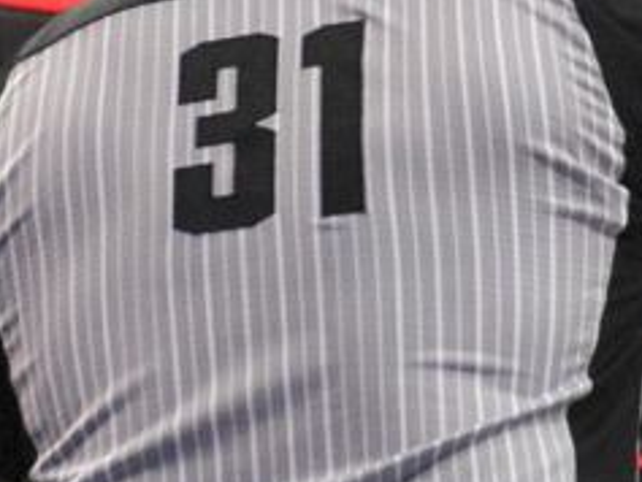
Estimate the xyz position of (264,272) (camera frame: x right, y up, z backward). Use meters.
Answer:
(-0.04, -0.02, -1.86)

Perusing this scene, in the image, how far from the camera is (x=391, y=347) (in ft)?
6.00

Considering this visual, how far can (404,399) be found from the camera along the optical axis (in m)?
1.82

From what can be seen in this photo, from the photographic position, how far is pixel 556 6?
1.93 metres

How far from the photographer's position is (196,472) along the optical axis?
185cm

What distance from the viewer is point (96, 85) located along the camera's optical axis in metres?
2.00

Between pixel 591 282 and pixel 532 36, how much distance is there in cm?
20

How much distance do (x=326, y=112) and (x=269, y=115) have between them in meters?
0.05

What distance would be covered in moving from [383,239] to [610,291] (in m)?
0.22

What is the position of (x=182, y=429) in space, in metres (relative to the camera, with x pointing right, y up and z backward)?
(-0.11, -0.15, -1.86)

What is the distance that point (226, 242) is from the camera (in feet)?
6.16

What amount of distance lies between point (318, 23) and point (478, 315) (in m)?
0.28

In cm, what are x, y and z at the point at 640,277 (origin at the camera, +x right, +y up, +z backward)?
(27, -3, -200)

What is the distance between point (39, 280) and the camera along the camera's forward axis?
2.01 meters

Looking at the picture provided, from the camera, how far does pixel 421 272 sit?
6.05 feet

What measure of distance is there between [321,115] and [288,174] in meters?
0.06

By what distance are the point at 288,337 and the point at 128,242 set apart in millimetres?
174

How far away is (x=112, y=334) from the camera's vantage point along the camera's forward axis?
1.93m
